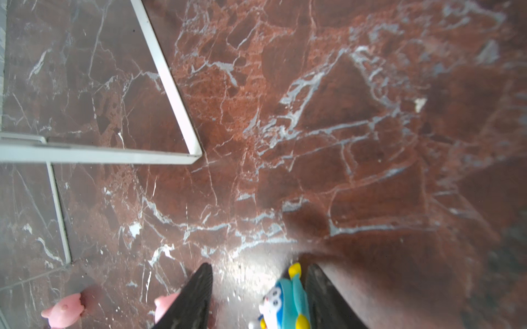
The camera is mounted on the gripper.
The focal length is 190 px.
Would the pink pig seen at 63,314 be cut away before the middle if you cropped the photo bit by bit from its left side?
Yes
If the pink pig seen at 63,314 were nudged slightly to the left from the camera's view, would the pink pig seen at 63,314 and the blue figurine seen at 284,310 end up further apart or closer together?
Further apart
